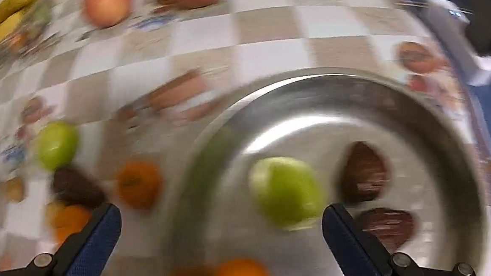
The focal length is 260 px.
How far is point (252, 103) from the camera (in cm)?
18.1
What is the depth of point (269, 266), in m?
0.15
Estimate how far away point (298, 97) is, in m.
0.18
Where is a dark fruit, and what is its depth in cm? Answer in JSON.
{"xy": [77, 188], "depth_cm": 18.4}
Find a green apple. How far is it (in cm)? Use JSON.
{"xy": [285, 191], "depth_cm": 14.5}
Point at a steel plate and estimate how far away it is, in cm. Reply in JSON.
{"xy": [432, 118], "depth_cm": 14.6}
